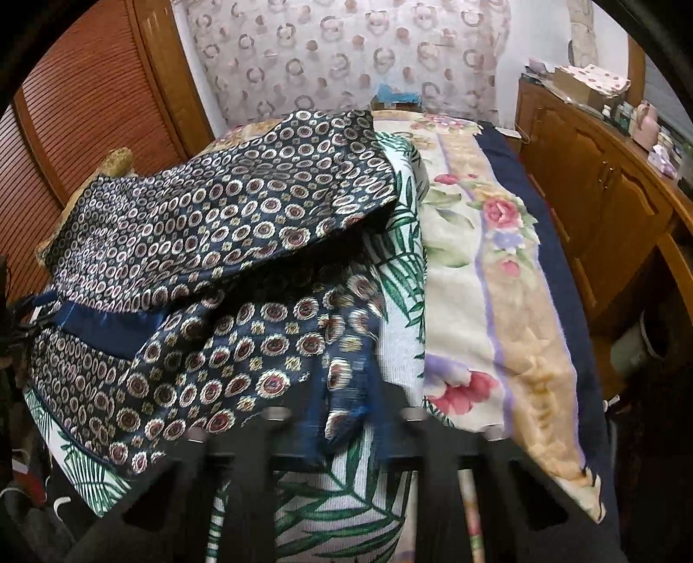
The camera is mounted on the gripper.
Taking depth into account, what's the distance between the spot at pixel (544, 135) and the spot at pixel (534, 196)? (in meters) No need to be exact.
~1.02 m
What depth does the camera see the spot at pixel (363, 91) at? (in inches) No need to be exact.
Looks like 63 in.
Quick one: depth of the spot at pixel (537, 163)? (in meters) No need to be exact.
The camera is 1.32 m from the spot at pixel (537, 163).
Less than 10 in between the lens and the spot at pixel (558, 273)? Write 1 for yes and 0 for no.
0
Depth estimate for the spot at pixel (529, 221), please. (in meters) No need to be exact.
I'd say 0.60 m.
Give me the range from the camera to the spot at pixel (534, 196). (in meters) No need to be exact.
It's about 0.68 m away.
